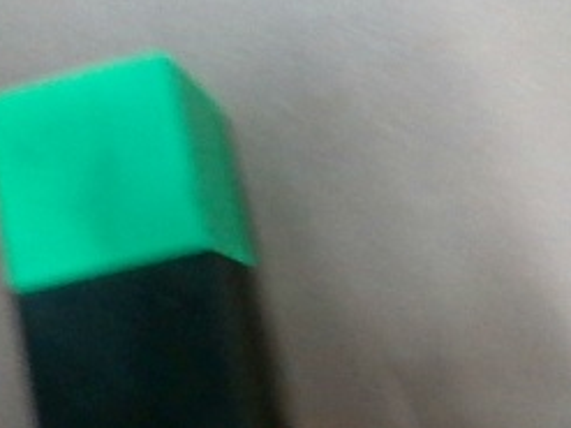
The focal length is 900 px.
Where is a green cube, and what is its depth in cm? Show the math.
Position in the image: (112, 172)
Edge pixels: (95, 68), (130, 266)
Apparent span = √((130 − 95)² + (266 − 68)²) = 201 px
Physical span ≈ 3.3 cm
Distance = focal length × physical span / apparent span = 900 × 3.3 / 201 = 14.8 cm
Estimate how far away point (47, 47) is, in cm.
18.9
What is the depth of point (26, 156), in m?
0.146
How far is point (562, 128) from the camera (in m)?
0.174
